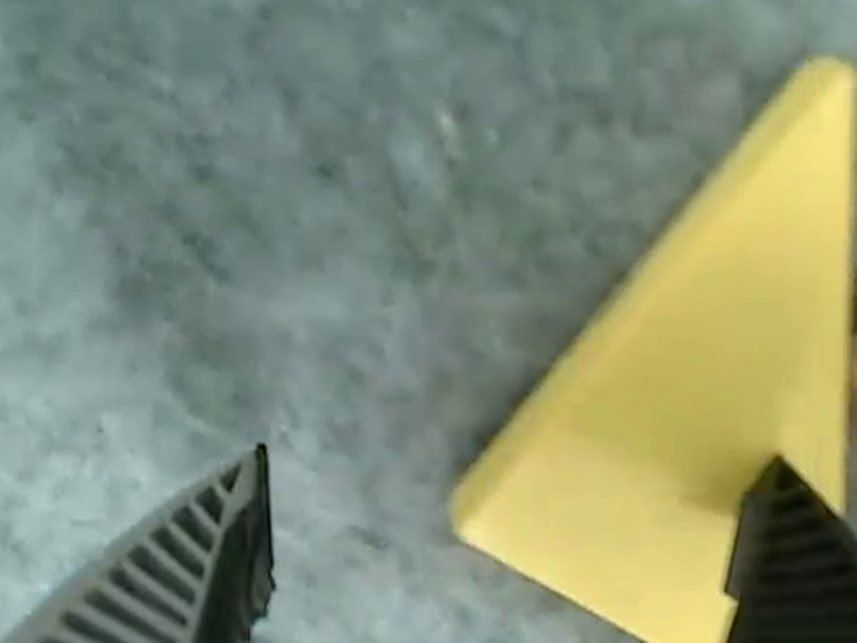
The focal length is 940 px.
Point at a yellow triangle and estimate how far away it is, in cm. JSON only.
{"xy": [711, 368], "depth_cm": 12.9}
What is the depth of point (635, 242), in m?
0.127
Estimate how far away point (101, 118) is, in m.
0.123
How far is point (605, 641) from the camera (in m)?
0.152
